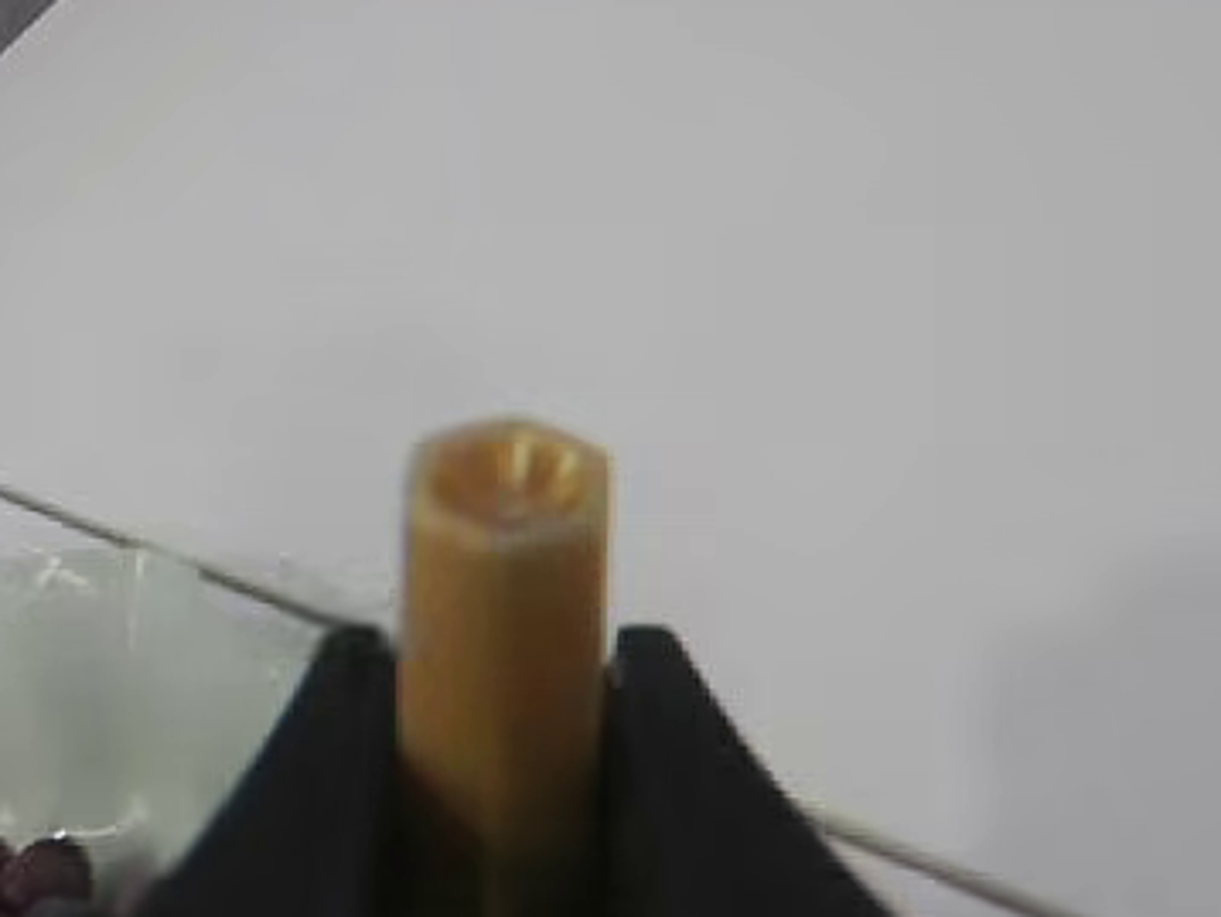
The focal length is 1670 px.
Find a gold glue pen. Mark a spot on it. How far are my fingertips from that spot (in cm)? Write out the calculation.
Where the fingertips would meet: pixel (489, 674), depth: about 12.1 cm
Gold glue pen: pixel (506, 560), depth: about 9.1 cm
Ahead = object depth - fingertip depth = 9.1 - 12.1 = -3.0 cm
Right of the fingertips: about 0.1 cm
Down from the fingertips: about -1.2 cm
Total distance = sqrt(ahead^2 + right^2 + down^2) = sqrt((-3.0)^2 + 0.1^2 + (-1.2)^2) = 3.2 cm
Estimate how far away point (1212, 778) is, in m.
0.34
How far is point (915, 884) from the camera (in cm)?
34.6
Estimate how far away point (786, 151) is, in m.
0.53
